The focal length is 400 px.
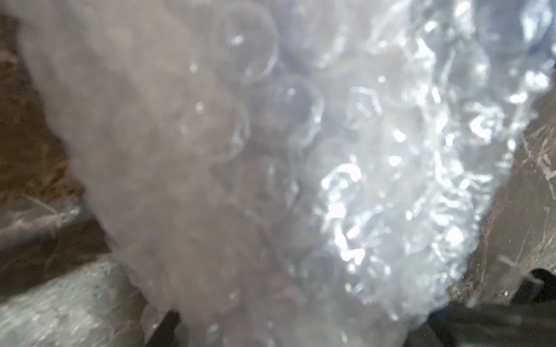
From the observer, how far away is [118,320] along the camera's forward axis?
121 millimetres

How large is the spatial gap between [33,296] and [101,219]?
0.081 ft

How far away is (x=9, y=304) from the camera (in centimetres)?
10.2

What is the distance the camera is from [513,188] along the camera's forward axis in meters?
0.250

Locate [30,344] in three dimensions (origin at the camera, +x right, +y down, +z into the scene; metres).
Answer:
(-0.061, 0.038, 0.109)

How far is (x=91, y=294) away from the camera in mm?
113

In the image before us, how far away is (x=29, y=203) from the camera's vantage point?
9.5 centimetres

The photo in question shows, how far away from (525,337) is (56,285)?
11.6 cm

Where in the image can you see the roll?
[278,52]

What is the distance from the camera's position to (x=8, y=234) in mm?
95

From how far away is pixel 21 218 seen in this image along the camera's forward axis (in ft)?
0.312

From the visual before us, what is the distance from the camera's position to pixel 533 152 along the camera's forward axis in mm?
249

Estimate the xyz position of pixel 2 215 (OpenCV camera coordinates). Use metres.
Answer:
(-0.060, 0.008, 0.093)
